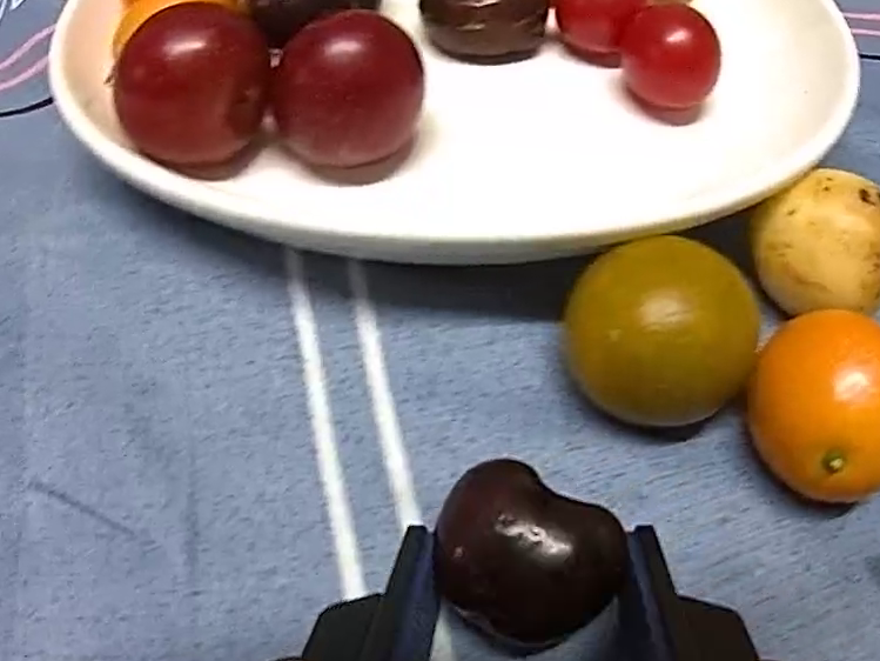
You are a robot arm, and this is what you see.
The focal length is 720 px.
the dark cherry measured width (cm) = 3.1
